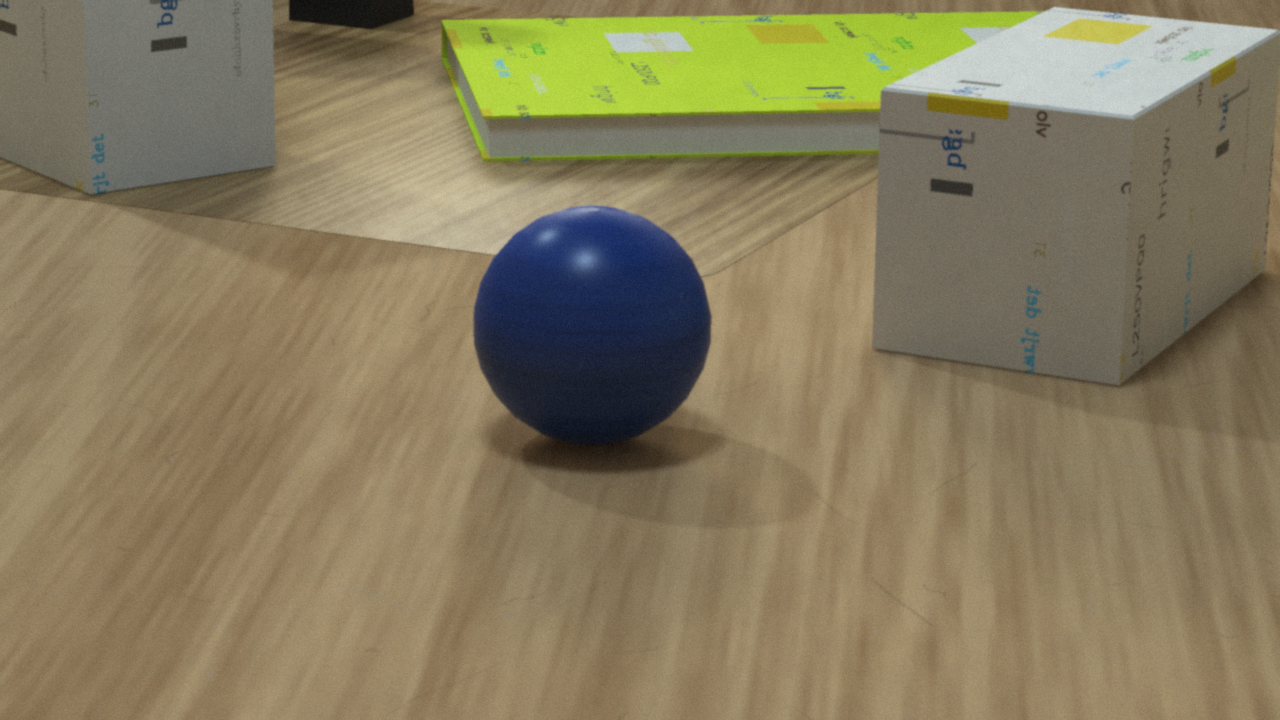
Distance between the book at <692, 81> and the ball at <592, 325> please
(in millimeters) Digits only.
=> 369
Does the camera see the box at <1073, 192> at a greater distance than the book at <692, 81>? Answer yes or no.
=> No.
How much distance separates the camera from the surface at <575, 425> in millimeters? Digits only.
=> 777
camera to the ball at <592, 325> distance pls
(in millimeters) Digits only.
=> 764
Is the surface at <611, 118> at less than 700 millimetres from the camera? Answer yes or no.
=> No.
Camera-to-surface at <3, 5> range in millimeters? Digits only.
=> 1047
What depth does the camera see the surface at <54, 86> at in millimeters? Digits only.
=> 1028
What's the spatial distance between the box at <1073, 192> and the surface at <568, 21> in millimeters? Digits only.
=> 413
